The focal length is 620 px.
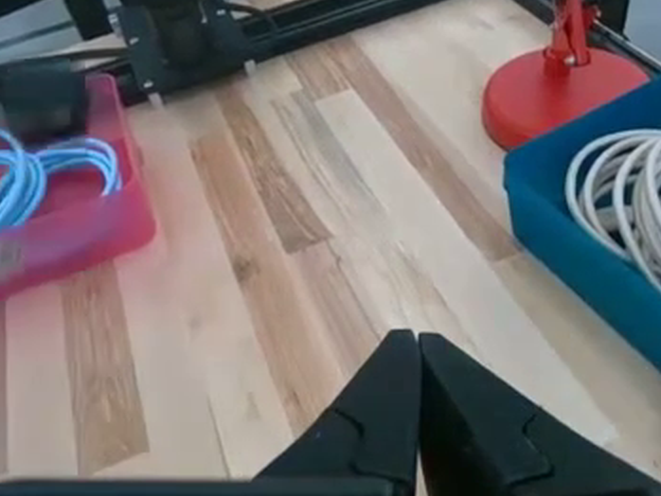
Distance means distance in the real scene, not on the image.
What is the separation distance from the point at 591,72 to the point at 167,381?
440 millimetres

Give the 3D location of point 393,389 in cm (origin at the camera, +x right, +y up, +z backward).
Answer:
(0.8, -1.8, -7.9)

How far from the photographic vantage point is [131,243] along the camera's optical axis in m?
0.516

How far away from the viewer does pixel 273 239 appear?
1.657 ft

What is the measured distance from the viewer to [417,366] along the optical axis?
8.7 centimetres

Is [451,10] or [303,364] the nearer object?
[303,364]

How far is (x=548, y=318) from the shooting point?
1.347ft

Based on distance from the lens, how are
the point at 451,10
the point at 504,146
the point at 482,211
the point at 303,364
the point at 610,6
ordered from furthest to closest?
the point at 451,10
the point at 610,6
the point at 504,146
the point at 482,211
the point at 303,364

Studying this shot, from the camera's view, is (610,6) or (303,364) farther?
(610,6)

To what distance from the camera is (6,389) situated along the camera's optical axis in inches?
17.63

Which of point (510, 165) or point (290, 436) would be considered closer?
point (290, 436)

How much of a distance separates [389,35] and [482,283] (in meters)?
0.372

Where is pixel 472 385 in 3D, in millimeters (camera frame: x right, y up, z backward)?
(19, -18, -79)

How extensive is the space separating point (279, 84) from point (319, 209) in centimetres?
20.4

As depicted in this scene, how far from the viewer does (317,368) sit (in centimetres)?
41.6

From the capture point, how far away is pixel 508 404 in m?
0.073

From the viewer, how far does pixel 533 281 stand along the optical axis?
0.434 metres

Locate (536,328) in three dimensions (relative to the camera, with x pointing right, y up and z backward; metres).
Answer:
(0.140, -0.055, -0.408)

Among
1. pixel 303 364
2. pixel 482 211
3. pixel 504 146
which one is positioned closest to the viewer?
pixel 303 364

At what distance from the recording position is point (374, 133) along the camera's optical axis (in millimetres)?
577

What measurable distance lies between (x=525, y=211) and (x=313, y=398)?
7.58 inches

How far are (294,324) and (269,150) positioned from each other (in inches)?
8.15

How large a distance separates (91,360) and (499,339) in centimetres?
29.0
